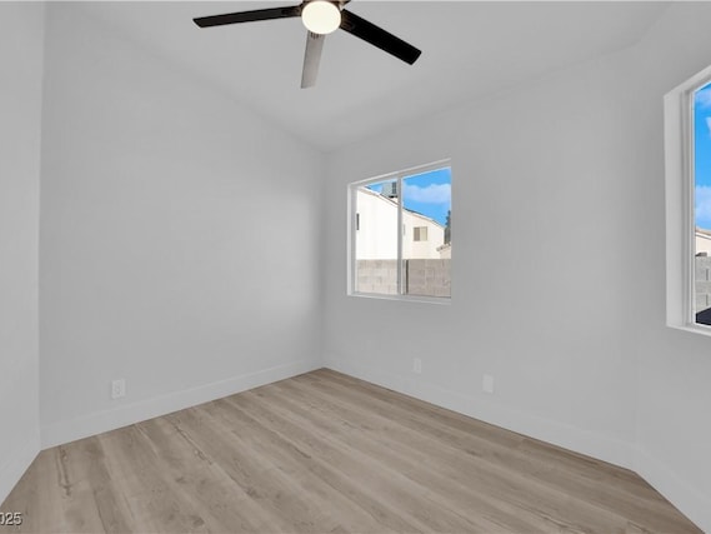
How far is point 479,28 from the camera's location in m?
2.14

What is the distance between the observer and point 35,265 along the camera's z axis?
2.19m

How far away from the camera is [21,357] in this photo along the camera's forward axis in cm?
197

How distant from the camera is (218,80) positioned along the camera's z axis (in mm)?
3073

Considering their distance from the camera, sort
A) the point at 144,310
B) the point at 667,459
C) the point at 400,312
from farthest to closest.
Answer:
the point at 400,312 → the point at 144,310 → the point at 667,459

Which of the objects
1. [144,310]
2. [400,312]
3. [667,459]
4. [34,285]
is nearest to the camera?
[667,459]

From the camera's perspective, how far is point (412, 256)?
11.2ft

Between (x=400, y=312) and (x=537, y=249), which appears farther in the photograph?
(x=400, y=312)

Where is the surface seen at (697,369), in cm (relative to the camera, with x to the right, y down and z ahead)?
(162, 48, 169)

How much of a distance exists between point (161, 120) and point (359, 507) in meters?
3.06

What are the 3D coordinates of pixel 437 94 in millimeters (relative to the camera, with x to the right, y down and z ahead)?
(650, -1362, 2800)

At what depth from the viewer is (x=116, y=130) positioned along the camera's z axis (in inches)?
103

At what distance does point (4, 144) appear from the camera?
178 centimetres

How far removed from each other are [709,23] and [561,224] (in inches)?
44.6

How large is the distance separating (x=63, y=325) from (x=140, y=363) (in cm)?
59

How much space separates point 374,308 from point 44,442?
266 cm

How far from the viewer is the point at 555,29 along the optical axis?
2062mm

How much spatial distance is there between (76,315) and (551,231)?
3305 mm

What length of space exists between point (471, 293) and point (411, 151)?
141 centimetres

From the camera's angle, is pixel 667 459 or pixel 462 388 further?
pixel 462 388

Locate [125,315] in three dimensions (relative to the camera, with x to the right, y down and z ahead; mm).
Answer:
(-1744, 370, 2655)

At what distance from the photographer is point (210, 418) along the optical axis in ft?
9.03
